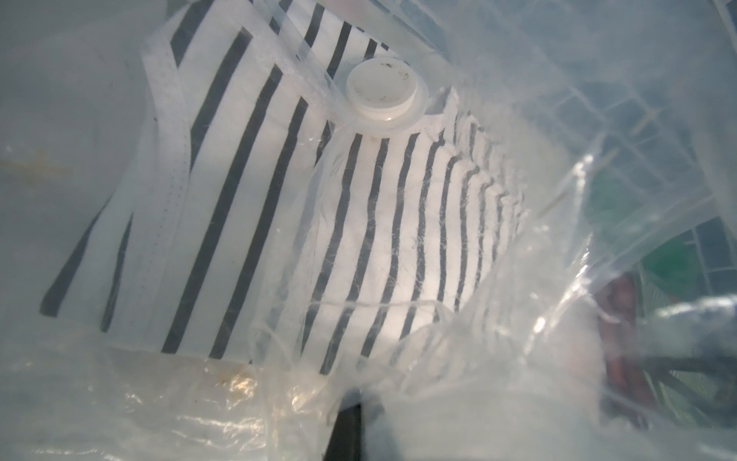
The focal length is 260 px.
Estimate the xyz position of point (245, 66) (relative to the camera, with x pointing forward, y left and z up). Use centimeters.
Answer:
(12.1, 5.7, 7.4)

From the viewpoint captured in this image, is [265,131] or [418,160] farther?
[418,160]

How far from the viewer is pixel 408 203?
0.16 m

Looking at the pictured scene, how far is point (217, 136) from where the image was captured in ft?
0.38

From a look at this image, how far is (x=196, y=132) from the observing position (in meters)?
0.12

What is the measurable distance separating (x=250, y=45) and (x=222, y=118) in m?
0.04

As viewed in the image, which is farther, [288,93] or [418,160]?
[418,160]

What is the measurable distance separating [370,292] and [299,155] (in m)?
0.08

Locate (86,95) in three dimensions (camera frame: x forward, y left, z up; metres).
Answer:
(0.126, 0.137, 0.063)

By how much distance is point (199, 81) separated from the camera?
0.381ft

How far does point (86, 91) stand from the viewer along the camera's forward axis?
12.6cm

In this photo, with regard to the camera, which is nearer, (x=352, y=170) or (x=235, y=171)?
(x=235, y=171)

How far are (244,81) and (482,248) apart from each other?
17.2 centimetres

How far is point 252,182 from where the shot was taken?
0.407ft

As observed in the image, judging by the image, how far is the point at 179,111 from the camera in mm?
118

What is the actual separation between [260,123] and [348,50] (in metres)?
0.07

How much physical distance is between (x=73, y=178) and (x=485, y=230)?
23.3cm

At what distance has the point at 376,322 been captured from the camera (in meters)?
0.15

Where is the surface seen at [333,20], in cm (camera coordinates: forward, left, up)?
(15.7, 1.9, 12.2)

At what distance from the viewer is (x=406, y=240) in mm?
159

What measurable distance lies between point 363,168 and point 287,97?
5.3cm
